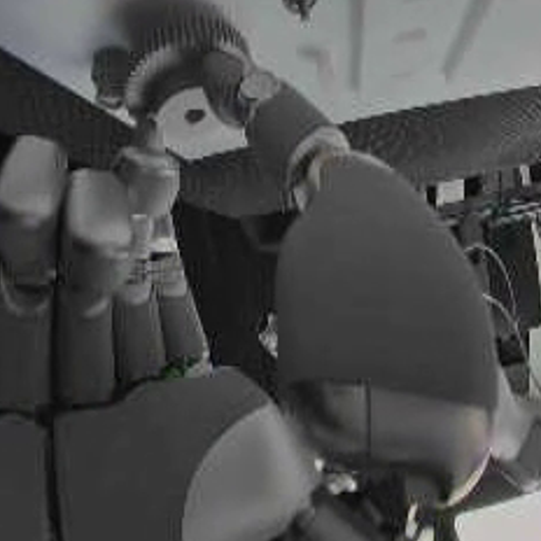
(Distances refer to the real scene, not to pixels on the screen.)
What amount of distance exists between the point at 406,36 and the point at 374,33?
0.020m

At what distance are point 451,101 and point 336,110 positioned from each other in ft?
0.345

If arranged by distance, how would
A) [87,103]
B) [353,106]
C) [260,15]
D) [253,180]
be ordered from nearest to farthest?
[260,15] → [87,103] → [353,106] → [253,180]

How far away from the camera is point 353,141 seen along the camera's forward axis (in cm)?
30.8

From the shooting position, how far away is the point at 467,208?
96.9 cm

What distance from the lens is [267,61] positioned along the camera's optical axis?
0.513 feet

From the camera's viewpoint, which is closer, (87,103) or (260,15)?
(260,15)

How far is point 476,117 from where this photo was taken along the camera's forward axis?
0.277 metres

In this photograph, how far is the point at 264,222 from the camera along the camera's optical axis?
1.471 metres

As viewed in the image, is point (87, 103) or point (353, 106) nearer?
point (87, 103)

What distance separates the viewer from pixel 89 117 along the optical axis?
18.4 centimetres

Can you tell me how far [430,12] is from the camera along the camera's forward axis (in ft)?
0.397

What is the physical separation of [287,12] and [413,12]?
0.061 metres

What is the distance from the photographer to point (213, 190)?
444 millimetres

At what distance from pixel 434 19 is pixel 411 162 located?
0.313 m

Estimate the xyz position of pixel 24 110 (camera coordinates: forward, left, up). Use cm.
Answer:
(15.5, 16.4, 8.1)

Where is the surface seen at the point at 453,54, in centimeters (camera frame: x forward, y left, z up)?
(15.8, -11.7, 9.7)
